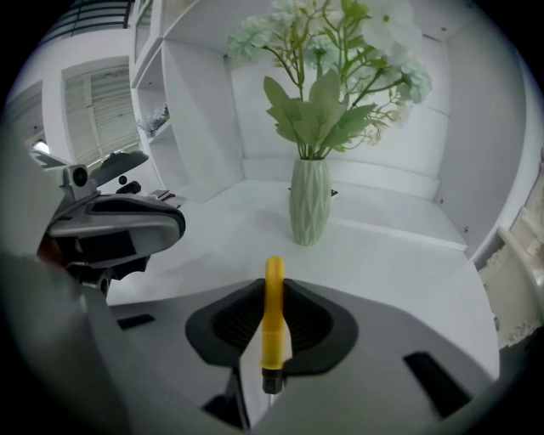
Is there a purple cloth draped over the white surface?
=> No, there is no purple cloth on the white surface.
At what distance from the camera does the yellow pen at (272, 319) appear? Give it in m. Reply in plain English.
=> The yellow pen at (272, 319) appears at a camera distance of 0.092 m.
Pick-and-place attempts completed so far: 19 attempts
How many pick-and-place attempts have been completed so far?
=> 19 attempts
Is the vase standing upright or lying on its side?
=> Standing upright
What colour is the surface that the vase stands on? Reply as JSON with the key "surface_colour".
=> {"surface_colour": "white"}
